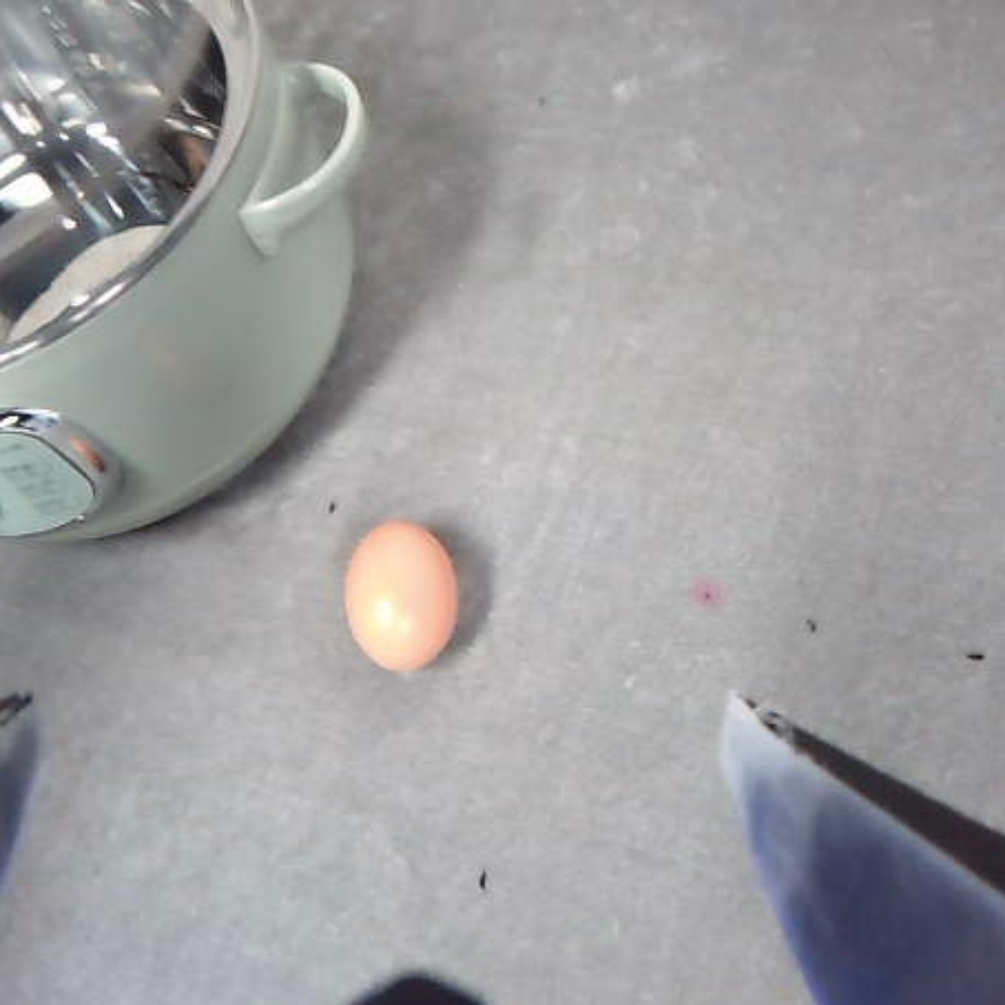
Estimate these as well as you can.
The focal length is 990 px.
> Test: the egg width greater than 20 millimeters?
Yes
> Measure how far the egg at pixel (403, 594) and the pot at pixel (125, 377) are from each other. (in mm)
126
